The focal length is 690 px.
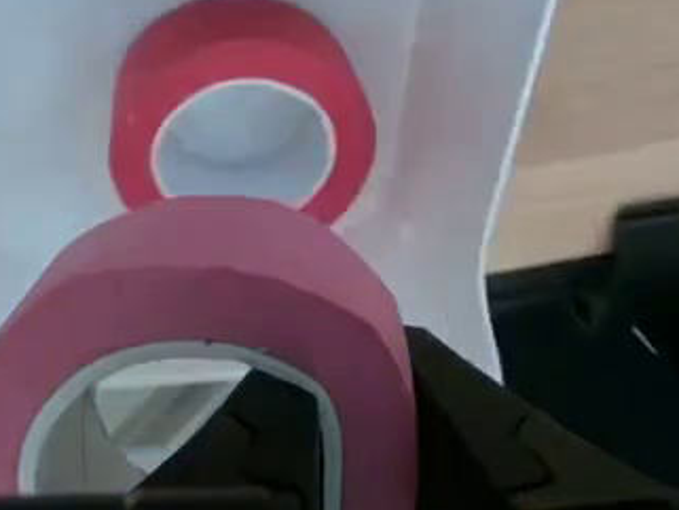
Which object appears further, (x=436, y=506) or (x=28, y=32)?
(x=28, y=32)

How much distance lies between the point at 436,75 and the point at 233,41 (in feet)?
0.174

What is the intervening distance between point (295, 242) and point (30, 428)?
1.53 inches

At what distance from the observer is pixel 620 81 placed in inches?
7.90

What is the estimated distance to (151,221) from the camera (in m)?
0.085

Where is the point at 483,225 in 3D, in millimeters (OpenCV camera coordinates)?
(31, -7, 151)

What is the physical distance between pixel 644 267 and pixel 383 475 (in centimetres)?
19.3

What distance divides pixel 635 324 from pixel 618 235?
5.1 cm

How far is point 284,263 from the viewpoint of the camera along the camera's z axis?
0.265 ft

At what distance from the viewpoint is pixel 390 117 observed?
0.193 meters

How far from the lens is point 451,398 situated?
80mm

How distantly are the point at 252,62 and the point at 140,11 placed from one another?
3.5 centimetres

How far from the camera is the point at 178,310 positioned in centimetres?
7.7

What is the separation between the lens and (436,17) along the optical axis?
0.169 metres

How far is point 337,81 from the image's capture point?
160mm

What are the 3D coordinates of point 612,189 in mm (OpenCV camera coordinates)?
(88, -21, 228)

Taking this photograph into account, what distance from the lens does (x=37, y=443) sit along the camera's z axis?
8.0 cm

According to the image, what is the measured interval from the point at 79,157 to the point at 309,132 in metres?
0.065

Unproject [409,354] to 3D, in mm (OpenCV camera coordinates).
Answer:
(9, 13, 93)

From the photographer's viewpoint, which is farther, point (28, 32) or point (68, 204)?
point (68, 204)

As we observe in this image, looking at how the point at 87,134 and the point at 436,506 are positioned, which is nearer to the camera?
the point at 436,506

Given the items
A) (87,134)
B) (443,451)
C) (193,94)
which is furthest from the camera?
(87,134)

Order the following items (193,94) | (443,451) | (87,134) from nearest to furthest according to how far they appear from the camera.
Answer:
(443,451), (193,94), (87,134)
